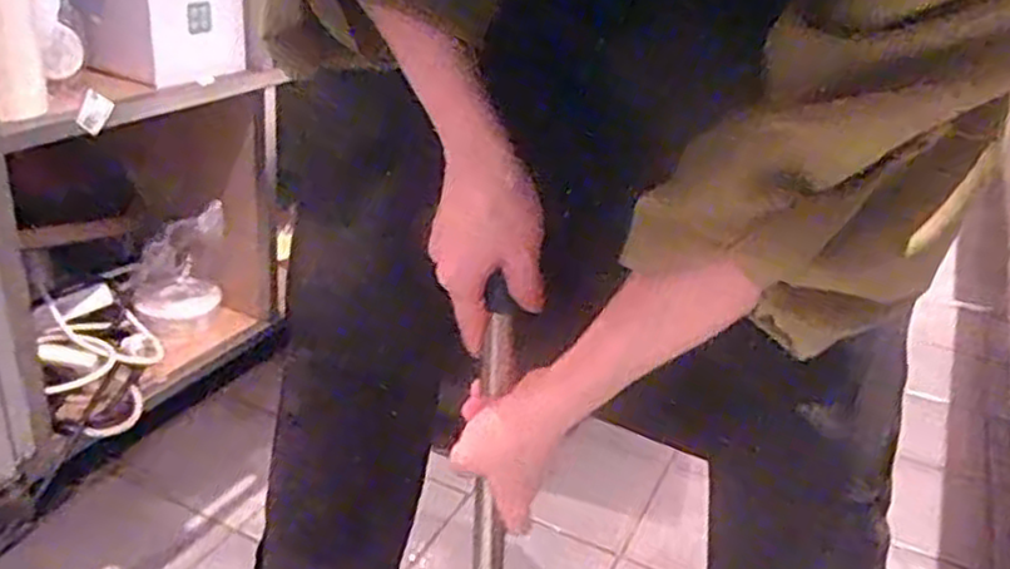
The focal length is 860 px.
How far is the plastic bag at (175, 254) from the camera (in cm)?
119.7
